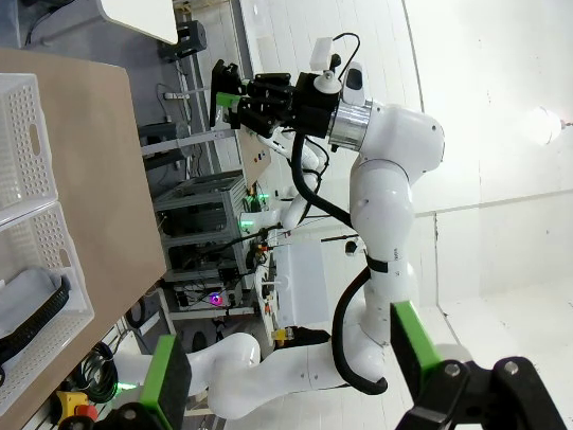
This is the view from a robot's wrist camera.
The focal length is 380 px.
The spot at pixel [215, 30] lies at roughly 411 centimeters from the camera.
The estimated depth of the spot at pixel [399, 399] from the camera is 311 centimeters.
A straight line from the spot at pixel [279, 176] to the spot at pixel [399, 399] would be 259 centimeters long.
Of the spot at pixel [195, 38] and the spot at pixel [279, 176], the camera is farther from the spot at pixel [279, 176].
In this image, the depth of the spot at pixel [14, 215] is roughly 45 centimeters.
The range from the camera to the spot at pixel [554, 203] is 400 centimeters.
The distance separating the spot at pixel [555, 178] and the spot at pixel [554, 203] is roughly 32 centimeters.
